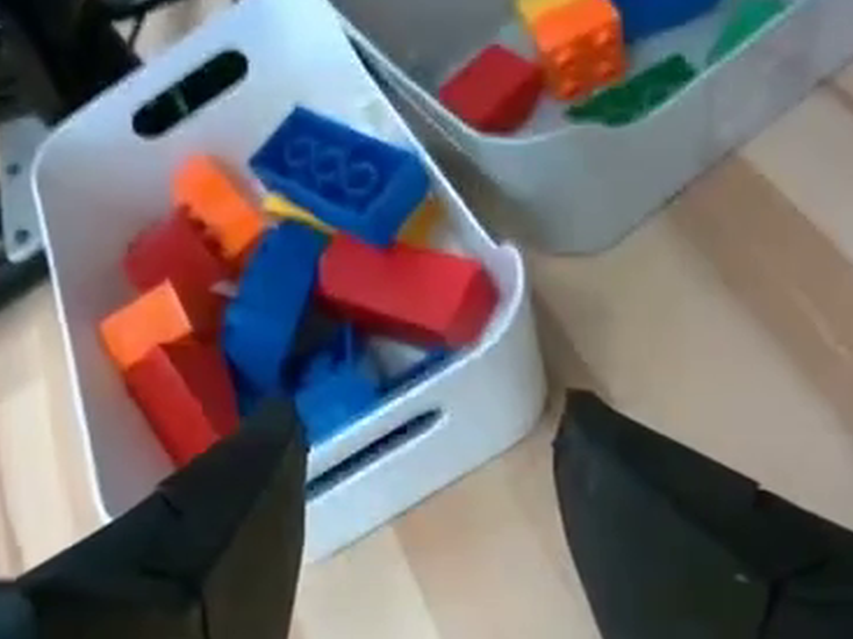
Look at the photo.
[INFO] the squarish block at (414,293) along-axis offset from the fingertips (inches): 6
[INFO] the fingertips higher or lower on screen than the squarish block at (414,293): lower
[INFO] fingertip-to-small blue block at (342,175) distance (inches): 7
